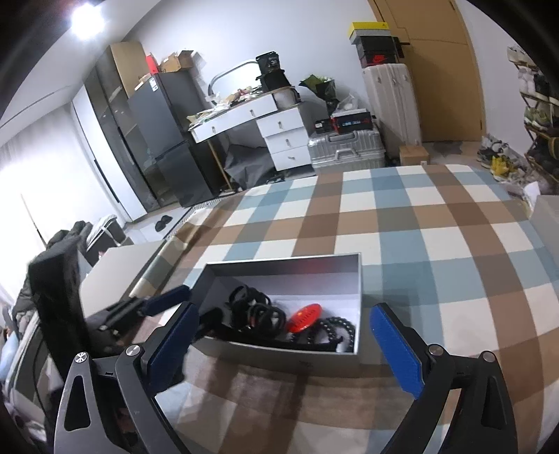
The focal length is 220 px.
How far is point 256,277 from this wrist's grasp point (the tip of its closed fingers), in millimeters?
126

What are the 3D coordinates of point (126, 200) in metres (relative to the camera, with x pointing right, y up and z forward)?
(-2.295, 0.610, 2.435)

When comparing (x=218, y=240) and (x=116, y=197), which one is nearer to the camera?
(x=218, y=240)

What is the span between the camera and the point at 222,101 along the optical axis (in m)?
1.461

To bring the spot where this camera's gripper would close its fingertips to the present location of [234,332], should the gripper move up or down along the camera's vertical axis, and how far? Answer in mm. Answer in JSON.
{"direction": "down", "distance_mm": 41}

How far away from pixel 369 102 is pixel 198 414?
80.80 inches

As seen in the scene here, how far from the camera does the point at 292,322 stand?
0.211m

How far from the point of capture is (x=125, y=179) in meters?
2.185

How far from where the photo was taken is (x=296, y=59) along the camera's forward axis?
1350mm

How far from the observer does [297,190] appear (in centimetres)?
48.7

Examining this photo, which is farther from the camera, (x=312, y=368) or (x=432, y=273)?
(x=432, y=273)

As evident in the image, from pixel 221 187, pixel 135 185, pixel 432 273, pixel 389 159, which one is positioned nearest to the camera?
pixel 432 273

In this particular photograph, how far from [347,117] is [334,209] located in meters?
1.037

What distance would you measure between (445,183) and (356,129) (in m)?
0.991

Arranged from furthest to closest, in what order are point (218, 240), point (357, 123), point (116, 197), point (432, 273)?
point (116, 197) > point (357, 123) > point (218, 240) > point (432, 273)

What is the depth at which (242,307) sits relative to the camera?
22.1cm

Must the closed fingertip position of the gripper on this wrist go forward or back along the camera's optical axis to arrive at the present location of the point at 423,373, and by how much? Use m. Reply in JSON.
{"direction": "back", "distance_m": 0.074}

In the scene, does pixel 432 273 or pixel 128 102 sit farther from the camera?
pixel 128 102

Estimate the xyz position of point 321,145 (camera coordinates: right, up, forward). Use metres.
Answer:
(0.224, 0.611, 1.249)

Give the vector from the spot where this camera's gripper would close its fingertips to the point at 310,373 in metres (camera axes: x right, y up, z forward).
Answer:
(0.021, -0.082, 0.039)

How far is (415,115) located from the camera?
1.072 metres

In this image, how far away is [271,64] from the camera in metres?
1.151

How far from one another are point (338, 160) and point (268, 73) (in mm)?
844

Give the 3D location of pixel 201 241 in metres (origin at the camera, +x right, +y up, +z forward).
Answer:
(-0.185, 0.002, 0.448)

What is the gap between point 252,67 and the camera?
143.5 centimetres

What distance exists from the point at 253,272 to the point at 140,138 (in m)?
2.494

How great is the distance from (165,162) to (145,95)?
29.63 inches
